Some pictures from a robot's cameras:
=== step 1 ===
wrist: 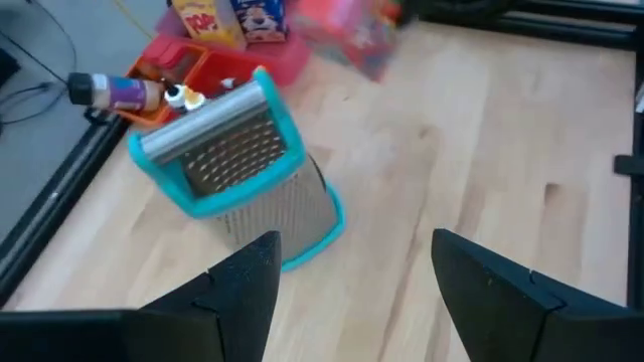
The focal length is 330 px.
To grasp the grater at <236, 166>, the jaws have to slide left.
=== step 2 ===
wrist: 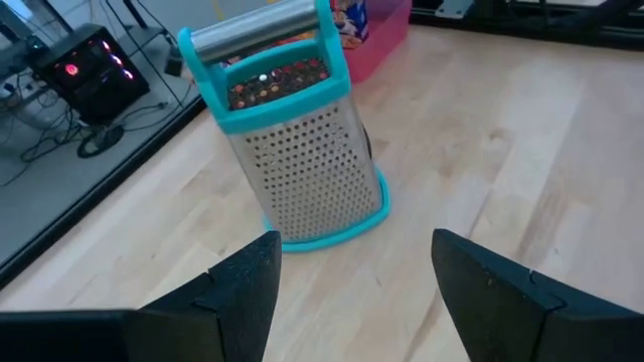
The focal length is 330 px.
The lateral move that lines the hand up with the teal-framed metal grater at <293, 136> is 36 millimeters left.
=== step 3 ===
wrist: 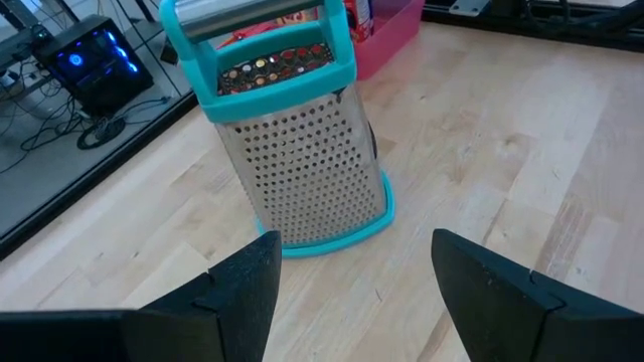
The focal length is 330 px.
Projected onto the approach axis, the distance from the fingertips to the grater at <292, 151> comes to 147 millimeters.
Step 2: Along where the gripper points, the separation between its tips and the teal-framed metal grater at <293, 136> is 163 millimeters.
